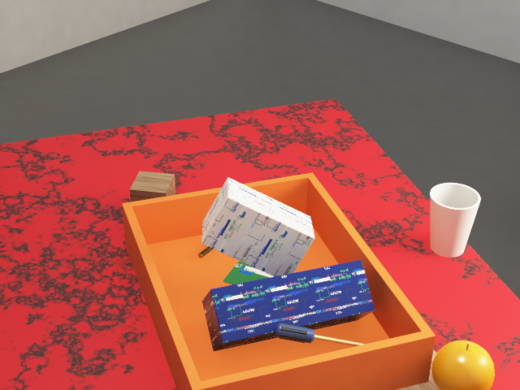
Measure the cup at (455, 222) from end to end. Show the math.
Real span ~ 10.8 cm
Opposite edges: (455, 184), (455, 256)
Span in pixels = 256 - 184 = 72 px
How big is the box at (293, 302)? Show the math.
Real span ~ 21.2 cm
Opposite edges: (206, 321), (368, 286)
Span in pixels = sqrt((368 - 206)**2 + (321 - 286)**2) = 166 px
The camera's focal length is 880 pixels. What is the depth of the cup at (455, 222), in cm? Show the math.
Distance = focal length * real span / span in pixels = 880 * 10.8 / 72 = 132.0 cm
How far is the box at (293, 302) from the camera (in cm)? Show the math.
Distance = focal length * real span / span in pixels = 880 * 21.2 / 166 = 112.4 cm
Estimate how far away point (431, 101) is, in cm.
378.2
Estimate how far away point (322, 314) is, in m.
1.102
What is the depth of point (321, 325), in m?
1.135
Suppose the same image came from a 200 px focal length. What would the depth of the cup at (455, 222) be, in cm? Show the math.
Distance = focal length * real span / span in pixels = 200 * 10.8 / 72 = 30.0 cm
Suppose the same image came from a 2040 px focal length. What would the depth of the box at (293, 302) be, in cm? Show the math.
Distance = focal length * real span / span in pixels = 2040 * 21.2 / 166 = 260.5 cm
